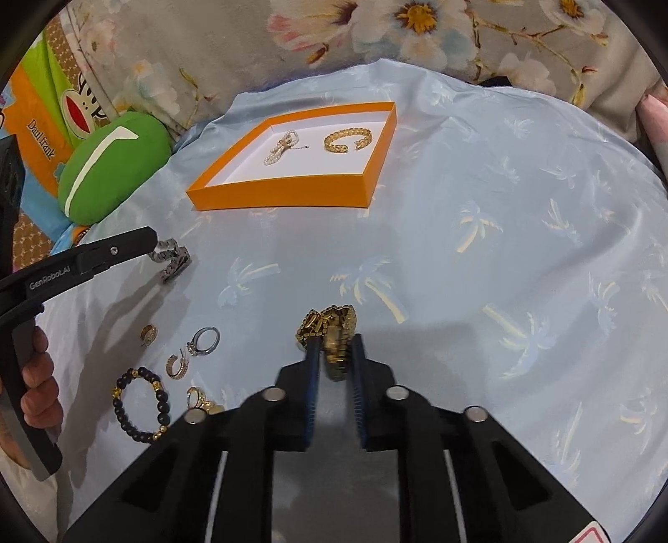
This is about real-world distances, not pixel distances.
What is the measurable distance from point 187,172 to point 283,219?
10.85 inches

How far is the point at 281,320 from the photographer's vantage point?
0.497ft

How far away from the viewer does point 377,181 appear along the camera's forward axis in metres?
0.22

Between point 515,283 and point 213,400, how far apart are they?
193 mm

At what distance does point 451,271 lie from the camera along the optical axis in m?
0.15

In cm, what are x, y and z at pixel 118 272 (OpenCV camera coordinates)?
(-27.1, -1.1, 23.8)

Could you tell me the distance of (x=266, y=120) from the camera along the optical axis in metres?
0.35

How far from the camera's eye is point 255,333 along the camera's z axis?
0.15 metres

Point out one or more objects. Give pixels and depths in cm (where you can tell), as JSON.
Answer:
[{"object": "green cushion", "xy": [111, 167]}, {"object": "orange tray", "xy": [280, 192], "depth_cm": 21.2}, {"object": "gold chain bracelet", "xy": [349, 140]}, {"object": "silver chain bracelet", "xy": [175, 263]}, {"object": "pearl bracelet", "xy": [282, 150]}, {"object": "black bead bracelet", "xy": [140, 403]}]

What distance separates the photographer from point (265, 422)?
2.52 inches

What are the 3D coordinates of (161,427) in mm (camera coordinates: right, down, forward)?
(-106, 89, 112)

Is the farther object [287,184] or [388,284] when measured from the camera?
[287,184]

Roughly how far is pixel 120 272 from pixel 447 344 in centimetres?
34.3

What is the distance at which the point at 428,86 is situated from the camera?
0.908ft

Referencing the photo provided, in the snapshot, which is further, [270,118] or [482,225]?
[270,118]

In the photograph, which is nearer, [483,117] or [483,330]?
[483,330]

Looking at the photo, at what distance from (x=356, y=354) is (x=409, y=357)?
0.04m

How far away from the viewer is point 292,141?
0.31m
